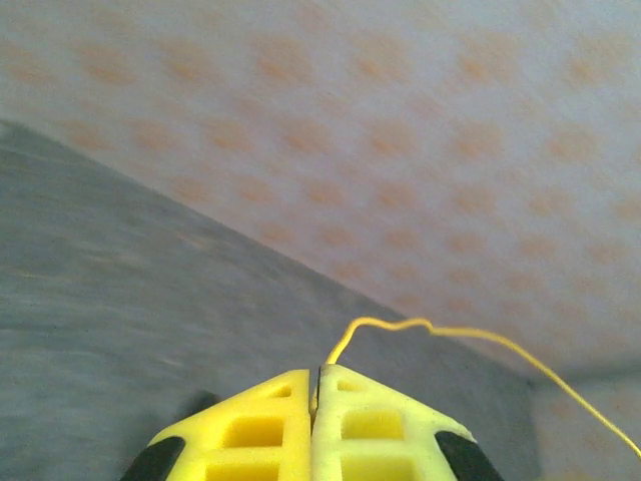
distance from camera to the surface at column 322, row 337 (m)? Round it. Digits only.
0.63
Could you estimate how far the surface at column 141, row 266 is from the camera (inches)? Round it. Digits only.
20
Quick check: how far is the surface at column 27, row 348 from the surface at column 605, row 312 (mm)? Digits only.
839
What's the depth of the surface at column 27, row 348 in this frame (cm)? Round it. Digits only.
41
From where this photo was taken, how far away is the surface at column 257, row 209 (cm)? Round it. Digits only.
57
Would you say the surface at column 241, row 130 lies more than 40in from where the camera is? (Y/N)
N
